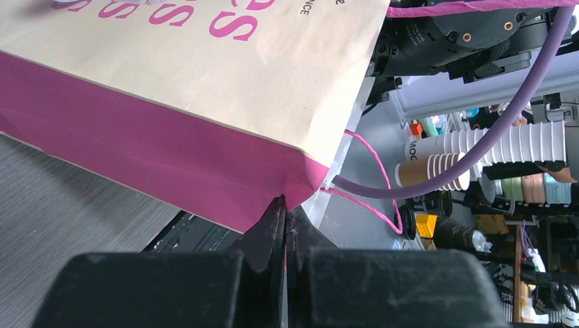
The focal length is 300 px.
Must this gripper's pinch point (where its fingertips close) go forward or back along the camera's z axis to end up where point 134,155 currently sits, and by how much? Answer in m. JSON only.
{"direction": "forward", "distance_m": 0.022}

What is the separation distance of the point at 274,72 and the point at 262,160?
0.039 meters

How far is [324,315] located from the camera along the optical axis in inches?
1.18

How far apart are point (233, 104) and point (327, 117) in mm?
39

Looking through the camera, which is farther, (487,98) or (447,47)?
(487,98)

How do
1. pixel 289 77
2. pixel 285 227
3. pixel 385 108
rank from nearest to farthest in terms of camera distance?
pixel 285 227 < pixel 289 77 < pixel 385 108

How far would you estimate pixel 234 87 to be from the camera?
127 mm

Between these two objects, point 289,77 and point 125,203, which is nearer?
point 289,77

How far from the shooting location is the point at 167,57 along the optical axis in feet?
0.446

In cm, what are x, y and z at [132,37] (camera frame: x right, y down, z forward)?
(-7.7, -6.3, 14.3)

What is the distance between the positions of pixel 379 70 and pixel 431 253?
216 millimetres

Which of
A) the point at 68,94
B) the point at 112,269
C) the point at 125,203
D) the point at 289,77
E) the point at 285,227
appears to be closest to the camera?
the point at 112,269

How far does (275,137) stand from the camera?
0.117 m

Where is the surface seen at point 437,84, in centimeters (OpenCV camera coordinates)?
(38.8, -21.4, 76.9)

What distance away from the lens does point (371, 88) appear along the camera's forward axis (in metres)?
0.483

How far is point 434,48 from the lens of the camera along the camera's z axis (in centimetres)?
17.3

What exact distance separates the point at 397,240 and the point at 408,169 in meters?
0.187

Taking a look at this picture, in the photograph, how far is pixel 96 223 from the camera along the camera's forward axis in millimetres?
288

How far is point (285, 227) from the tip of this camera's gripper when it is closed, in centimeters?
4.4

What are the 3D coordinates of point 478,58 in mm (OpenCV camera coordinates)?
(142, -81, 220)

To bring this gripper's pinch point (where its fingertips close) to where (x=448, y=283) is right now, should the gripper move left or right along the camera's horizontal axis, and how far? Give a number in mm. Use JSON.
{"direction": "right", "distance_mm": 20}

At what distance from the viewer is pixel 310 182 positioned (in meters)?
0.126

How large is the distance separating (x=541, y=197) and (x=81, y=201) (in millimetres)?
3760

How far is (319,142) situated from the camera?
0.393ft

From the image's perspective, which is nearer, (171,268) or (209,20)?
(171,268)

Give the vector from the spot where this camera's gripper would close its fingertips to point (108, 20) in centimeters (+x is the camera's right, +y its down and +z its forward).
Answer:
(-9.1, -9.3, 0.1)

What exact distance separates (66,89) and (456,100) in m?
0.835
